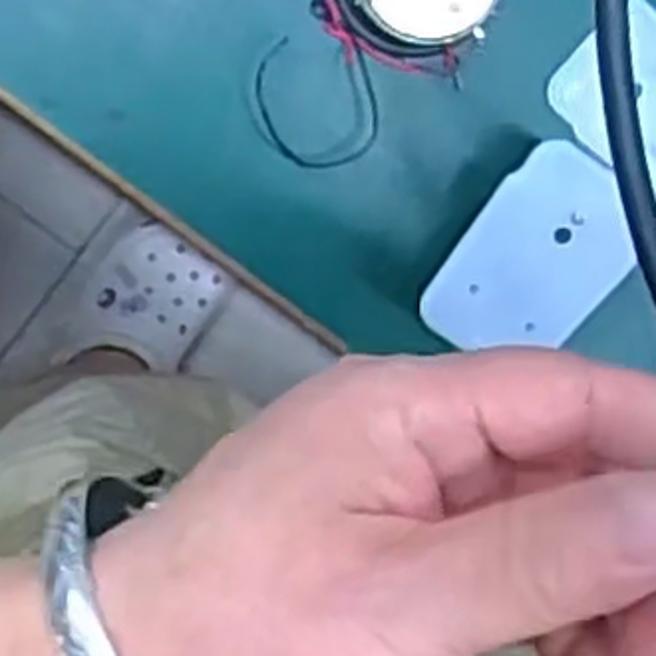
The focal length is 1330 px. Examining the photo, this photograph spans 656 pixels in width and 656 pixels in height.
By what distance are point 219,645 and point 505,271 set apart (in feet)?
0.661

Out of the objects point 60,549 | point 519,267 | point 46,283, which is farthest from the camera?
point 46,283

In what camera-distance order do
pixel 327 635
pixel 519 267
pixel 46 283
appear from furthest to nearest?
pixel 46 283 > pixel 519 267 > pixel 327 635

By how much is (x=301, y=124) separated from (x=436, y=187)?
0.048m

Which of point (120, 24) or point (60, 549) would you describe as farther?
point (120, 24)

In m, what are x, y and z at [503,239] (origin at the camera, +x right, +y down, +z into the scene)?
(0.052, -0.026, 0.391)

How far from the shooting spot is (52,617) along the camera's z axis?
229mm

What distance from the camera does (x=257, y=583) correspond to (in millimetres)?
219

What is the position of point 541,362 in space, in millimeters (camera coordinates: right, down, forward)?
(37, 6, 232)

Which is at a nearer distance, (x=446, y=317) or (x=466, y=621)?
(x=466, y=621)

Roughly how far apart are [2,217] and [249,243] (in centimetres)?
75.7

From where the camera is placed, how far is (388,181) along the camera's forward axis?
0.417 m

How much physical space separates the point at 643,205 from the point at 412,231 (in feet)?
0.497

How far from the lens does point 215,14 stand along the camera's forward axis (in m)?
0.399

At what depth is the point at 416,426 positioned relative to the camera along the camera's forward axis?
0.754 ft

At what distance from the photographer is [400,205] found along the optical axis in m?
0.419

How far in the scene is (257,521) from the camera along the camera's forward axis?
0.223m

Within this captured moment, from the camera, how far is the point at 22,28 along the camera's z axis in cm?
39.5

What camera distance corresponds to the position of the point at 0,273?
1.135 m

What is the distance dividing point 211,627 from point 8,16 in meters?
0.238

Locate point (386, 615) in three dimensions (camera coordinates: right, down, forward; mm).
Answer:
(9, 46, 215)

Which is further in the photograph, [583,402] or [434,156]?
[434,156]

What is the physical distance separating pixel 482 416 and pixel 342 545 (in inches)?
1.30
